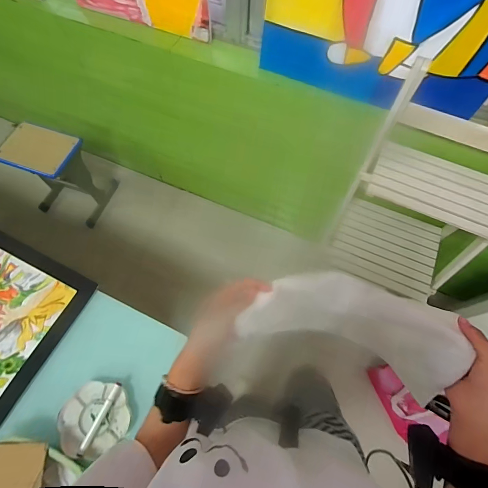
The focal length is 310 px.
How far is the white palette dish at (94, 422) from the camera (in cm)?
71.7
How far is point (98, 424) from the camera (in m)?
0.701
